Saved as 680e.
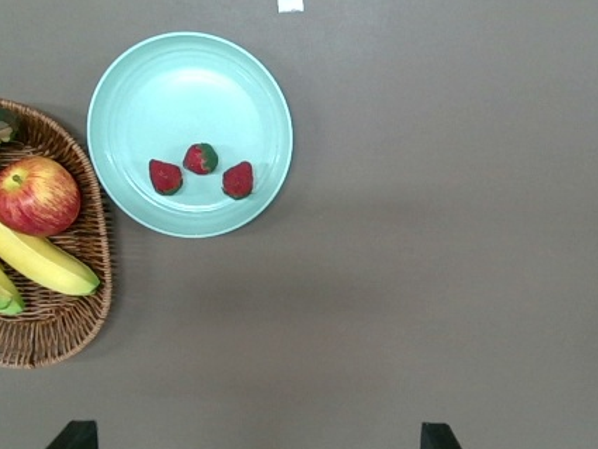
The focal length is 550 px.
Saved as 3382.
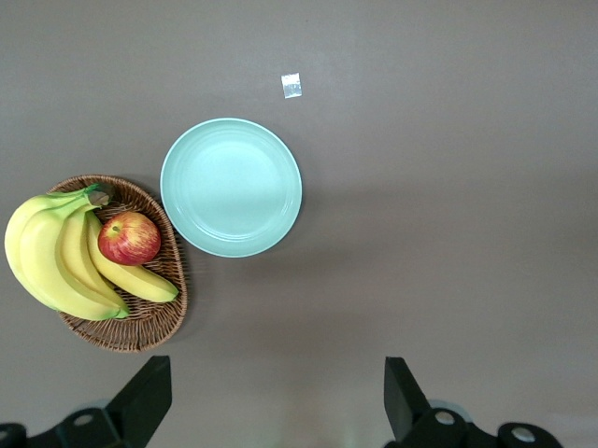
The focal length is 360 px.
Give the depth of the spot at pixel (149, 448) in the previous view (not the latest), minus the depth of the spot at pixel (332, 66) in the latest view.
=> 6.1 inches
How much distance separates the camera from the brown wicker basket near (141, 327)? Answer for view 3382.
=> 22.8 inches
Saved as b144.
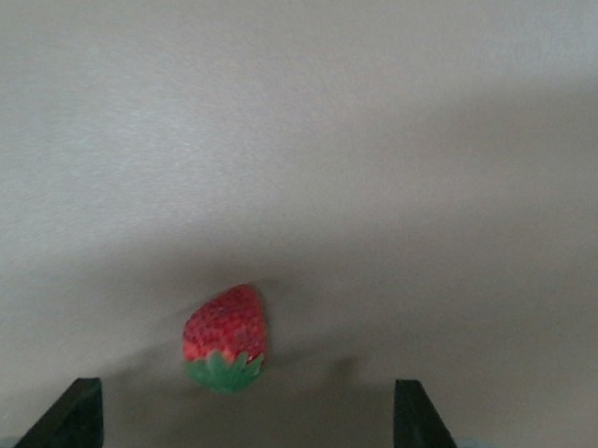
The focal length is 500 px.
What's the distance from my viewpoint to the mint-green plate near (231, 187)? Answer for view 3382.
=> 20.7 inches
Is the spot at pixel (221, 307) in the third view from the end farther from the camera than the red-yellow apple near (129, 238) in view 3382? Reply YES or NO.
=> YES
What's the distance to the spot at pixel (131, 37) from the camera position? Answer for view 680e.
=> 20.8 inches
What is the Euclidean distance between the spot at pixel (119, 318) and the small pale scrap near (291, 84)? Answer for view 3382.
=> 17.6 inches
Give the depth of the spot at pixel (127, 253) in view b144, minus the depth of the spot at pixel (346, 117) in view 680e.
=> -14.4 inches
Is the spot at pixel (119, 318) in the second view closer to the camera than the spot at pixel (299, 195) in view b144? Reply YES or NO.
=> NO
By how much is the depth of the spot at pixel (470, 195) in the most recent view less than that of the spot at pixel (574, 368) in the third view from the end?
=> 16.5 inches
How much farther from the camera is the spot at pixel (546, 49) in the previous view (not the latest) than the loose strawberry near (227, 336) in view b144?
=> 12.3 inches
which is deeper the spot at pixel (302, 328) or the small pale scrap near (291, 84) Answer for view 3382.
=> The spot at pixel (302, 328)
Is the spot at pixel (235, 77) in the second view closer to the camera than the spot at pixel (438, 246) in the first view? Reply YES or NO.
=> YES
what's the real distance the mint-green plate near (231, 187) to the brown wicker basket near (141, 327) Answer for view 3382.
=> 10.7 inches
